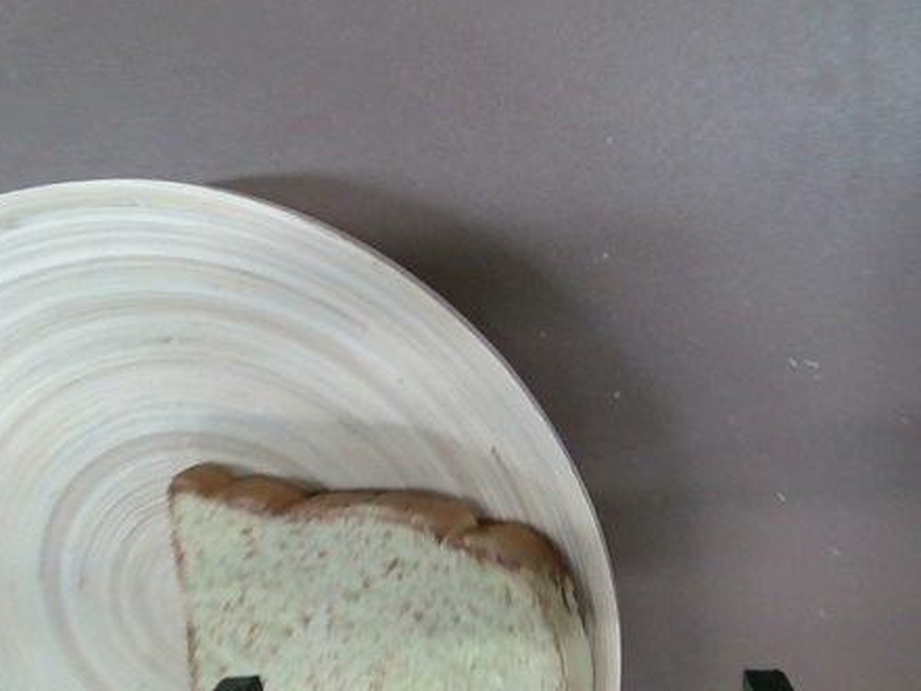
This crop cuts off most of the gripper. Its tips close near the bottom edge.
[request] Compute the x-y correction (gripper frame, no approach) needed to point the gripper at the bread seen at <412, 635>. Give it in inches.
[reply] You'd move 1.4 inches to the left and 1.2 inches down.
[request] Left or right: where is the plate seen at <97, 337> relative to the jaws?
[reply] Left.
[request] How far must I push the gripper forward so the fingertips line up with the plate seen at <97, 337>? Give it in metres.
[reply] 0.112 metres or so.
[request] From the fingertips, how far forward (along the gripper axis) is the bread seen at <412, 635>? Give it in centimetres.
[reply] Estimated 9.4 centimetres.
